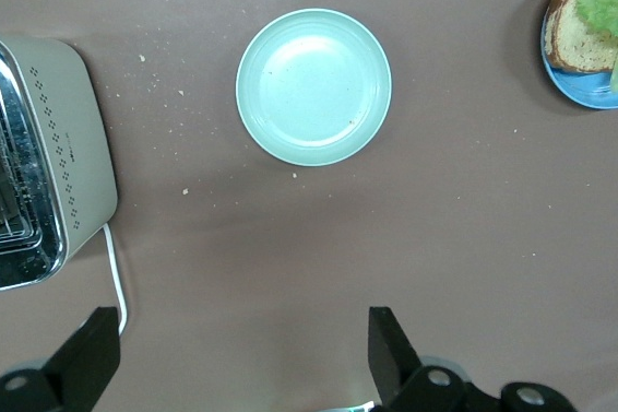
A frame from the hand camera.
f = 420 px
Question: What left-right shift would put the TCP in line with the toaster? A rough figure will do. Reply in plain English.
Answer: The horizontal offset in the image from the tool tip to the toaster is 20 centimeters to the left.

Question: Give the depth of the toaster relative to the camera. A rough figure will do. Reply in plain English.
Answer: The toaster has a depth from the camera of 45 centimeters.

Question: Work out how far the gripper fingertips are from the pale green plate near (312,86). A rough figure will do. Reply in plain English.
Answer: Right now, the pale green plate is 43 centimeters from the gripper tips.

